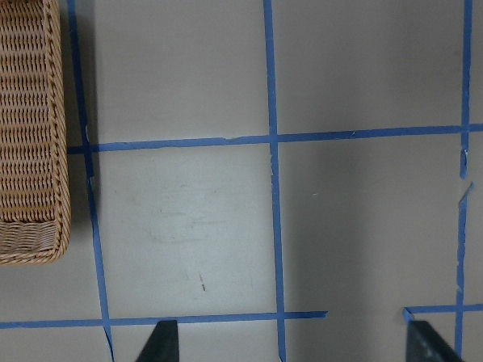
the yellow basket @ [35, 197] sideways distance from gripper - 301 mm left.
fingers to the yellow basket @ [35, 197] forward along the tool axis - 320 mm.
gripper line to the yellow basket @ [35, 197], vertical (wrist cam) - 21 mm up.
